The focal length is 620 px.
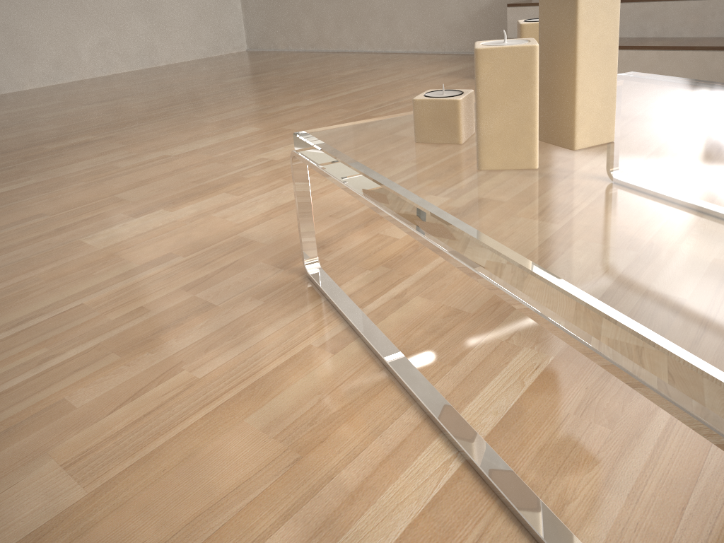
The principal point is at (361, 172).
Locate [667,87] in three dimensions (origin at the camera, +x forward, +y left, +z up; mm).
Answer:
(1040, -514, 143)

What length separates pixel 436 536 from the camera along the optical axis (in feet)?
1.76

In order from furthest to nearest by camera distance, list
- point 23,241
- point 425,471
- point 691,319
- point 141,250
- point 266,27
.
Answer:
point 266,27, point 23,241, point 141,250, point 425,471, point 691,319

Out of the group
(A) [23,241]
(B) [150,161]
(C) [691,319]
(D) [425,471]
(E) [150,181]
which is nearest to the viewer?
(C) [691,319]

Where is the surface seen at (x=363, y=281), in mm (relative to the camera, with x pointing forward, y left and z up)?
(1003, -2, -176)

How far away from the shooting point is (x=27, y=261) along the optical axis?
3.90ft

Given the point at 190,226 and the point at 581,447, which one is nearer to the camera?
the point at 581,447

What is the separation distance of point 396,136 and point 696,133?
0.38m

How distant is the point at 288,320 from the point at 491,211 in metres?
0.44

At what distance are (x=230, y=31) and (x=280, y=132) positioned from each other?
2.88 meters

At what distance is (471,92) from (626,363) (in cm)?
50

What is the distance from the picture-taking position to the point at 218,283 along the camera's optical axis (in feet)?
3.39

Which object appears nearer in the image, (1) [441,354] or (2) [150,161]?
(1) [441,354]

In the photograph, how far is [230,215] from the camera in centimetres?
134

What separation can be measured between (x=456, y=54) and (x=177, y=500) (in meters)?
3.21

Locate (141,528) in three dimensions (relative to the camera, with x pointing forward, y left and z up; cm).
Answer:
(57, 20, -33)

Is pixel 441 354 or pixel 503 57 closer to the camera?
pixel 503 57

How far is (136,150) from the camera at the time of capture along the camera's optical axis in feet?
6.48

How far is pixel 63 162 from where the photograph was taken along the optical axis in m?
1.91

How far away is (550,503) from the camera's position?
22.1 inches

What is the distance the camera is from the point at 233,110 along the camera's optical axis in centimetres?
249

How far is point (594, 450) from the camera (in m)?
0.62

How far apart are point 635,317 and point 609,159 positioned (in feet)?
1.12
